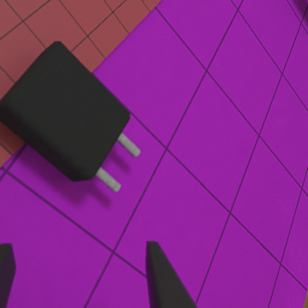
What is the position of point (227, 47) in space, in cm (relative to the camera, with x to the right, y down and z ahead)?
(4.6, -6.7, 22.7)

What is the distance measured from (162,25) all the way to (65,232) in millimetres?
121

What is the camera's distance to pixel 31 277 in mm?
128

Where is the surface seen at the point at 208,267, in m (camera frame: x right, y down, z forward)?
(0.029, 0.061, 0.193)

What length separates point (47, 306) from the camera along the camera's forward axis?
13.1 centimetres

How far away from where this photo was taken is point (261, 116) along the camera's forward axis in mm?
243

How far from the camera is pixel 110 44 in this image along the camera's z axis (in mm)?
164

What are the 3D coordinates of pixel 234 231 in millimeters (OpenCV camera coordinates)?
(46, 45, 211)

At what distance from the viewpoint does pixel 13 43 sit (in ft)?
0.432

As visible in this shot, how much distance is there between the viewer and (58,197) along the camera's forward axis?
139 mm

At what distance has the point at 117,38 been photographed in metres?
0.167

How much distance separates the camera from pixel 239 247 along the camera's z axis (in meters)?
0.212

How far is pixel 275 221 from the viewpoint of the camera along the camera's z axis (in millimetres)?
239
